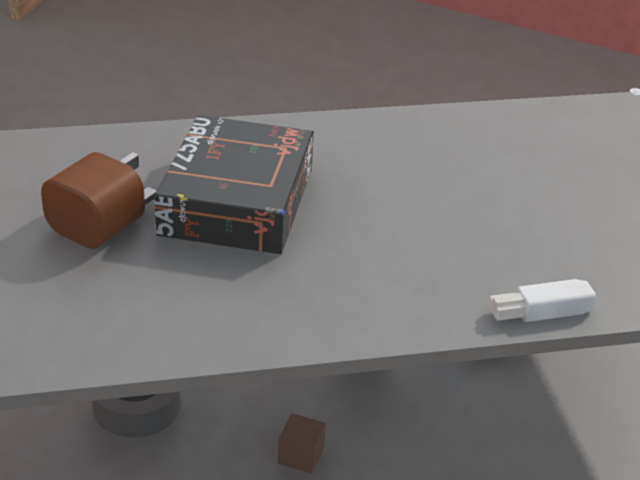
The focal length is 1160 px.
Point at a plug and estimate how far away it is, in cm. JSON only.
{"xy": [544, 301], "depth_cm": 57.5}
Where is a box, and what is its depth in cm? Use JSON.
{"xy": [235, 184], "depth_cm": 61.9}
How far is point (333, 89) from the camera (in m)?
3.42
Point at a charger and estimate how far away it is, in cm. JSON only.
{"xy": [95, 198], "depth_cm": 59.3}
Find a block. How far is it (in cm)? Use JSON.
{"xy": [301, 443], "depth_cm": 65.7}
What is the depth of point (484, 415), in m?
0.71
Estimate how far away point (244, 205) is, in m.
0.60
